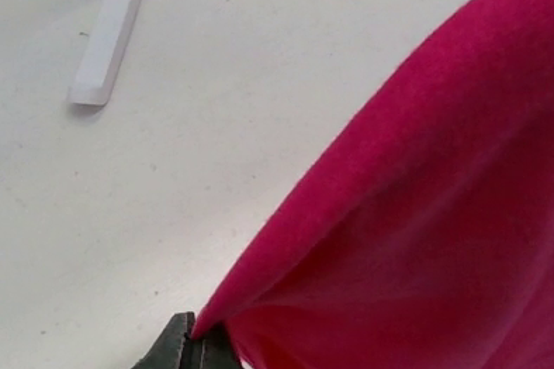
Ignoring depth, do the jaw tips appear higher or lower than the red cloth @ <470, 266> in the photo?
lower
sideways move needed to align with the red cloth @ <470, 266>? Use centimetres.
right by 6.2
